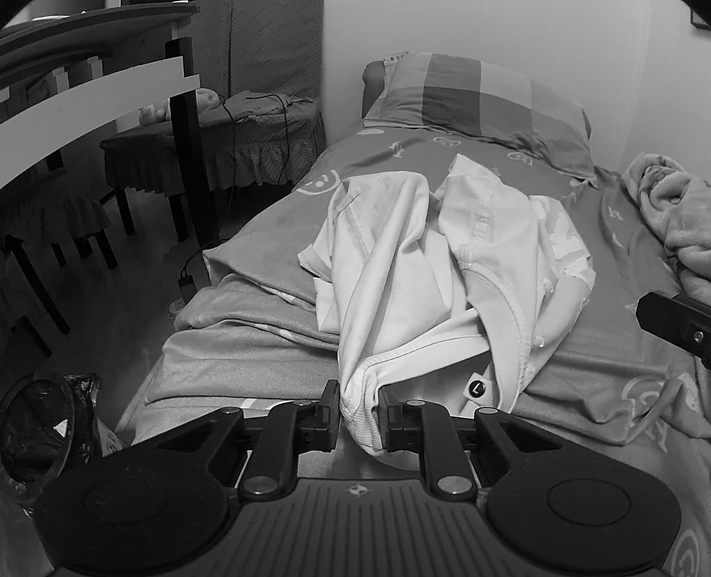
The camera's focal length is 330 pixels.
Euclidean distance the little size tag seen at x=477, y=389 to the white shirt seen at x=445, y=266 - 0.090 meters
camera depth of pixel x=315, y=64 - 1.012 meters
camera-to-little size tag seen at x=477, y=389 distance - 0.183 meters
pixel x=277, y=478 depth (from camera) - 0.062 meters
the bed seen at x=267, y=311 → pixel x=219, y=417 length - 0.200 meters
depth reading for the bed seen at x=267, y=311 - 0.283 meters
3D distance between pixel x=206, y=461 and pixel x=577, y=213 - 0.731 meters
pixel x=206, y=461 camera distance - 0.064 meters
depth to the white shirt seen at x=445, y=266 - 0.228 meters
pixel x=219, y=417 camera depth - 0.089 meters
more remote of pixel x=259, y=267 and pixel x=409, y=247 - pixel x=259, y=267
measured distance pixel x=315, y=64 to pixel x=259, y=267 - 1.127 meters
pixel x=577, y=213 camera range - 0.554 meters
